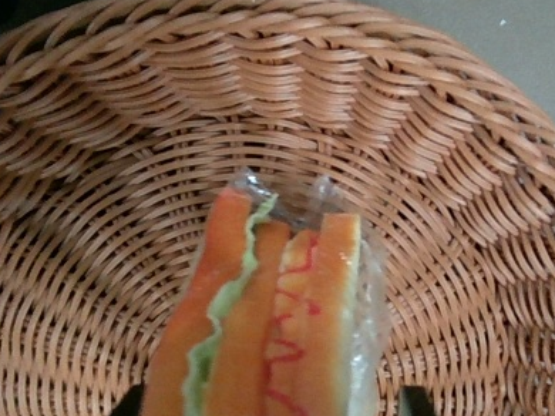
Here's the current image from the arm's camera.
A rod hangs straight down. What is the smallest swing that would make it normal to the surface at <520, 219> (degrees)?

57 deg

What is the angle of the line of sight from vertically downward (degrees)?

8 deg

